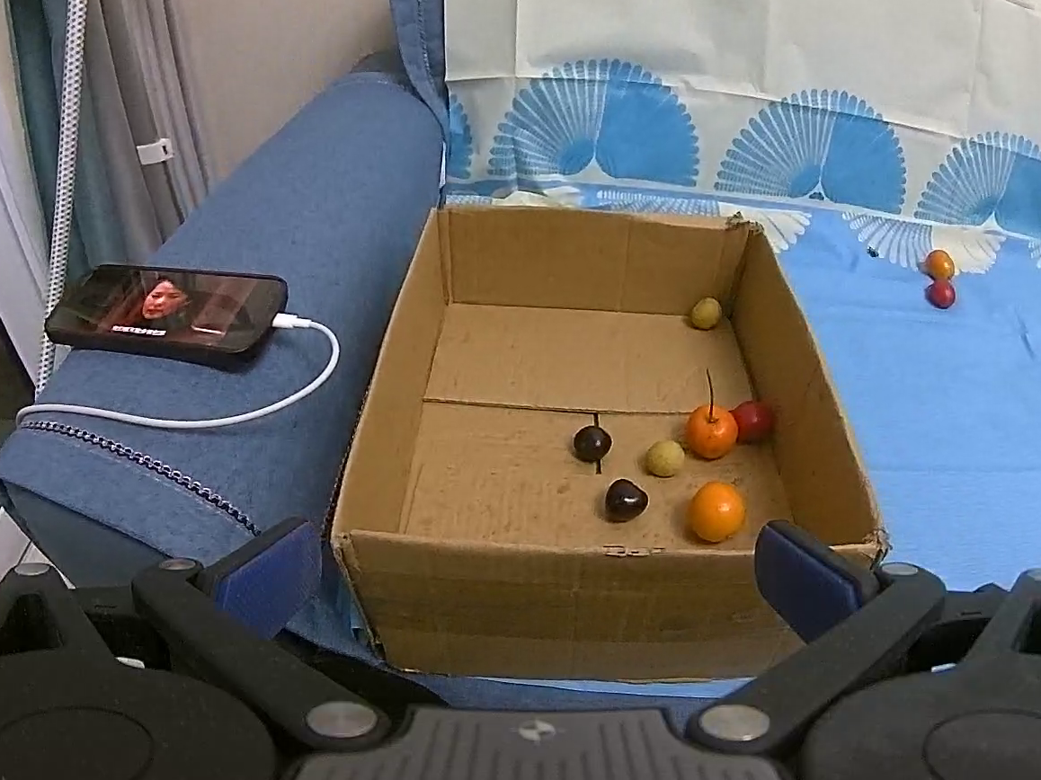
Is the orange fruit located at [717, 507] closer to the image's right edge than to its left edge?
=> Yes.
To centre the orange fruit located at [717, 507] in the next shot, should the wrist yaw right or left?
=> Right.
